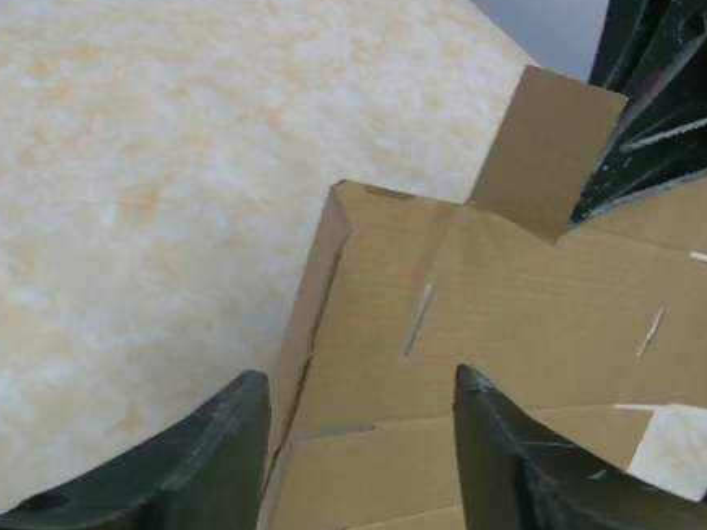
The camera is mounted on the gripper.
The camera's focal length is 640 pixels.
Determine whether the paper box at column 600, row 317 is positioned to the right of the gripper in the frame.
Answer:
Yes
how far ahead along the gripper direction is the paper box at column 600, row 317
(Unit: centimeters)
Answer:
About 9.6 cm, forward only.
